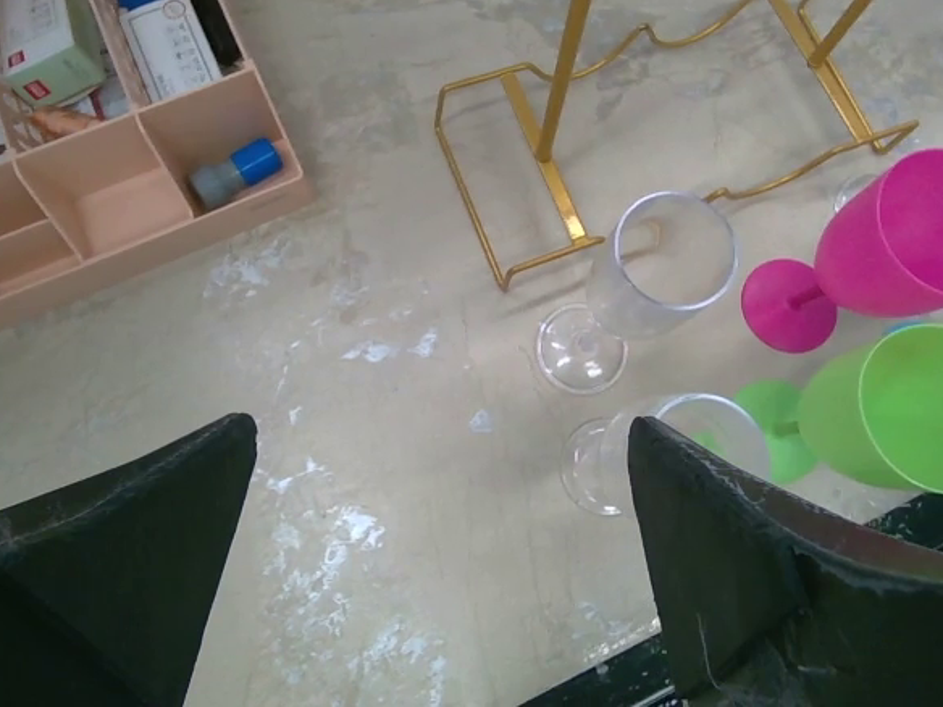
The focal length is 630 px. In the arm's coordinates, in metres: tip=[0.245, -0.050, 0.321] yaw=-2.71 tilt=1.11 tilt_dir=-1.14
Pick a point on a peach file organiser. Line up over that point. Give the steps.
Peach file organiser: at (86, 210)
Going straight down, the gripper lands at: (453, 481)
Error right in the image ~ -0.269 m
Error up in the image ~ 0.189 m
Image right, in the arm's axes = (cos(yaw), sin(yaw)) = (cos(-2.71), sin(-2.71)) = (-0.908, -0.418)
Image up, in the arm's axes = (-sin(yaw), cos(yaw)) = (0.418, -0.908)
Move = error right * image right + error up * image up = -0.269 * (-0.908, -0.418) + 0.189 * (0.418, -0.908) = (0.323, -0.059) m
Target = tip + move = (0.245, -0.050) + (0.323, -0.059) = (0.568, -0.109) m
Length of the move = sqrt(0.323**2 + (-0.059)**2) = 0.328 m
Lined up before the move (within 0.02 m)? 0.328 >= 0.02, so no
